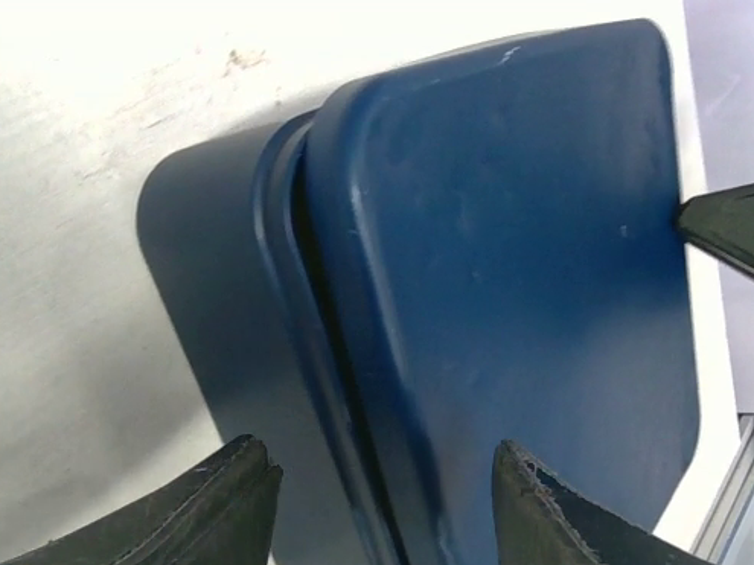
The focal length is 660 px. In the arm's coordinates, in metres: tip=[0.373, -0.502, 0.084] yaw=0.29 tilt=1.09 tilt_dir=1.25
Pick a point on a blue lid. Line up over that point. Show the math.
Blue lid: pixel (491, 156)
Spot straight below the gripper: (377, 448)
Error right in the picture ~ 0.028 m
Error up in the picture ~ 0.069 m
Picture right, in the arm's axes = (cos(yaw), sin(yaw)) = (cos(0.29), sin(0.29)) = (0.958, 0.286)
Picture up, in the arm's axes = (-sin(yaw), cos(yaw)) = (-0.286, 0.958)
Move = error right * picture right + error up * picture up = 0.028 * (0.958, 0.286) + 0.069 * (-0.286, 0.958) = (0.007, 0.074) m
New position = tip + move = (0.373, -0.502) + (0.007, 0.074) = (0.380, -0.428) m
Length of the move = sqrt(0.007**2 + 0.074**2) = 0.074 m
Already lined up (within 0.02 m)? 0.074 >= 0.02, so no
